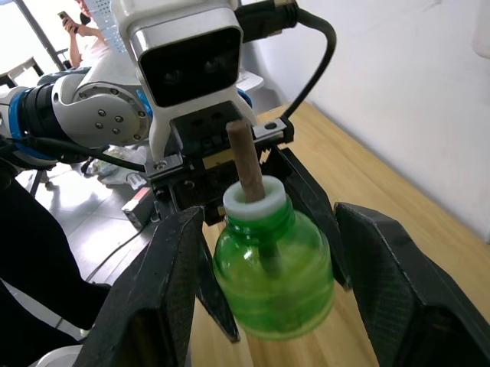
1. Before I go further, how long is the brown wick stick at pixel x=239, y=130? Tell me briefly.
About 26 mm.
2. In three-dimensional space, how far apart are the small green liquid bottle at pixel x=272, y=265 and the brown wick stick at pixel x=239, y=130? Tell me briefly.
About 45 mm apart.
